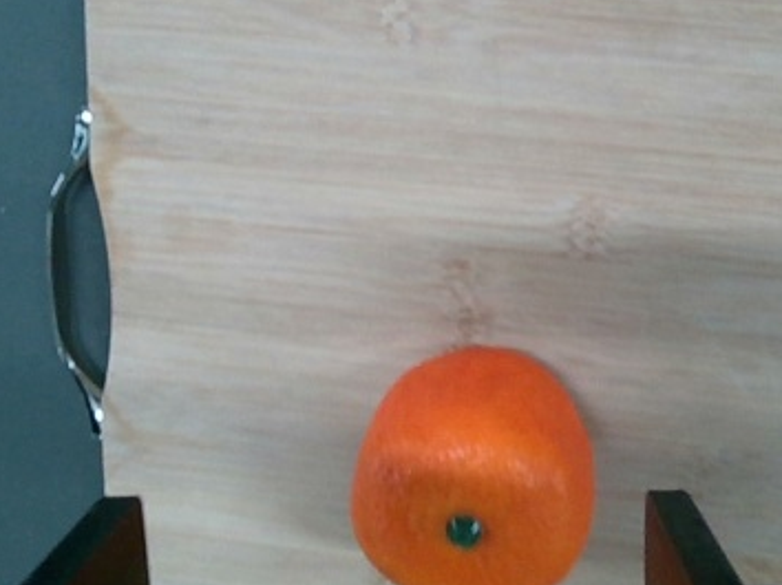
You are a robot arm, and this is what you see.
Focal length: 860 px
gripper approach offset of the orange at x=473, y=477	5.4 cm
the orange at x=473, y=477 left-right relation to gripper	right
